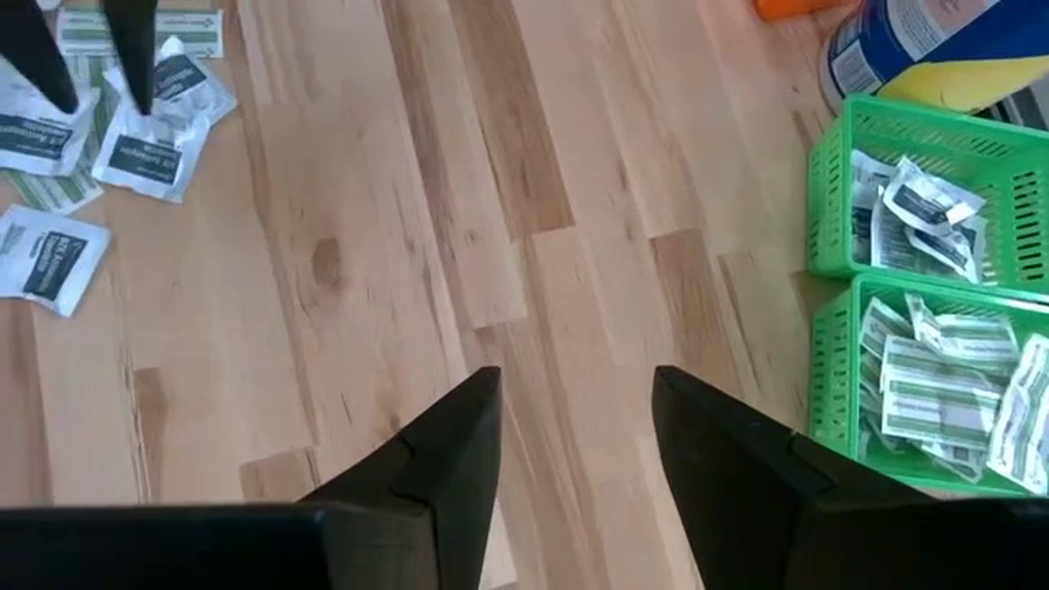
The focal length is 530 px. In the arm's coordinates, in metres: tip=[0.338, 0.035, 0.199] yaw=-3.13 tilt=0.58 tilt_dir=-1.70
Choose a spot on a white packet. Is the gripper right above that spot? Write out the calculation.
White packet: at (53, 246)
Spot straight below the gripper: (518, 400)
Error right in the picture ≈ -0.259 m
Error up in the picture ≈ 0.079 m
Picture right, in the arm's axes = (cos(yaw), sin(yaw)) = (cos(-3.13), sin(-3.13)) = (-1.000, -0.012)
Picture up, in the arm's axes = (-sin(yaw), cos(yaw)) = (0.012, -1.000)
Move = error right × picture right + error up × picture up = -0.259 × (-1.000, -0.012) + 0.079 × (0.012, -1.000) = (0.260, -0.076) m
New position = tip + move = (0.338, 0.035) + (0.260, -0.076) = (0.598, -0.041) m
Length of the move = √(0.260² + (-0.076)²) = 0.271 m
Lined up (within 0.02 m)? 0.271 ≥ 0.02, so no
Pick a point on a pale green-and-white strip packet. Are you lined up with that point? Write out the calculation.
Pale green-and-white strip packet: at (194, 25)
Spot straight below the gripper: (518, 400)
Error right in the picture ≈ -0.205 m
Error up in the picture ≈ 0.224 m
Picture right, in the arm's axes = (cos(yaw), sin(yaw)) = (cos(-3.13), sin(-3.13)) = (-1.000, -0.012)
Picture up, in the arm's axes = (-sin(yaw), cos(yaw)) = (0.012, -1.000)
Move = error right × picture right + error up × picture up = -0.205 × (-1.000, -0.012) + 0.224 × (0.012, -1.000) = (0.208, -0.222) m
New position = tip + move = (0.338, 0.035) + (0.208, -0.222) = (0.546, -0.187) m
Length of the move = √(0.208² + (-0.222)²) = 0.304 m
Lined up (within 0.02 m)? 0.304 ≥ 0.02, so no
